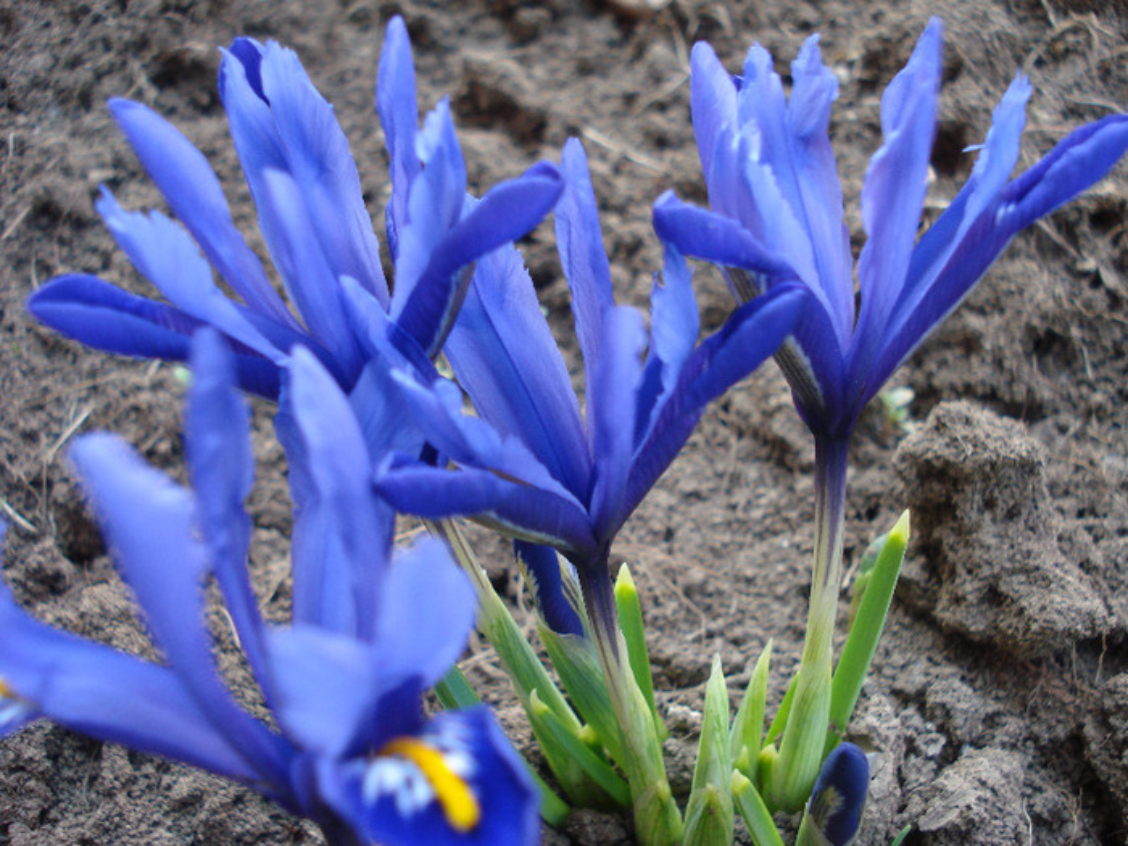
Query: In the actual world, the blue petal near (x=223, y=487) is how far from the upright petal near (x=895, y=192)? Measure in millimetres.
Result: 81 mm
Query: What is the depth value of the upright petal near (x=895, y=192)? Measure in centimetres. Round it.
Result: 17 cm
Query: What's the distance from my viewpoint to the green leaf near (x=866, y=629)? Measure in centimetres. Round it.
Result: 20 cm
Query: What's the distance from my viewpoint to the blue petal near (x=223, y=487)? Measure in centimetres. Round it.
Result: 15 cm
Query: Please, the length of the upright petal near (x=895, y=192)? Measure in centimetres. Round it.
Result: 4 cm
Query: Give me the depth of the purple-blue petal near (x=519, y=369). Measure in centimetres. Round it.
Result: 18 cm
